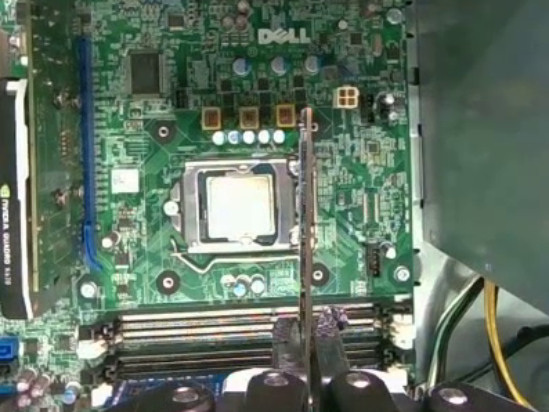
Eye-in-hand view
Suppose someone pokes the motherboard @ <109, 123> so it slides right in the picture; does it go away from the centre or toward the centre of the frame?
toward the centre

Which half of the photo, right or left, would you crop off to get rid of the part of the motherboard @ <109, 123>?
left

